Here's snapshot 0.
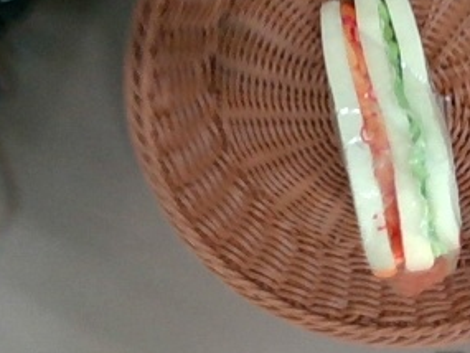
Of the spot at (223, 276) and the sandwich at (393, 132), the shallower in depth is the sandwich at (393, 132).
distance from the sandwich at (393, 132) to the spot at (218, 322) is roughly 24 centimetres
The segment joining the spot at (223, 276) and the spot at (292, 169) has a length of 8 centimetres.
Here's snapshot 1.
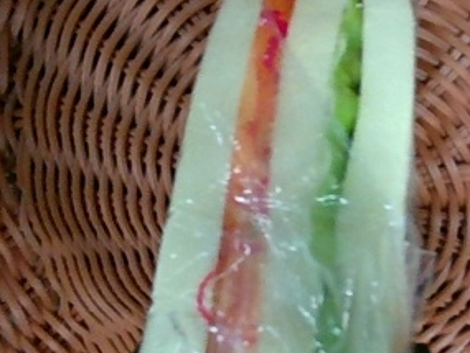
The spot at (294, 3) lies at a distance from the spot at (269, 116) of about 3 centimetres.
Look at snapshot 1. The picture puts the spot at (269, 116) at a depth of 14 centimetres.
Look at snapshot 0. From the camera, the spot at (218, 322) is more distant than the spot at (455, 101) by 13 centimetres.
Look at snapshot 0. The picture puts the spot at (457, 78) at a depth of 36 centimetres.
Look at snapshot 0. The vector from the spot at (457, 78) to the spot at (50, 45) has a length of 26 centimetres.
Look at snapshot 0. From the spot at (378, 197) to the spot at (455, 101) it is 10 centimetres.
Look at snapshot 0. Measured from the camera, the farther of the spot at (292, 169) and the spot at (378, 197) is the spot at (292, 169).
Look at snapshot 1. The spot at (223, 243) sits 13 centimetres from the camera.
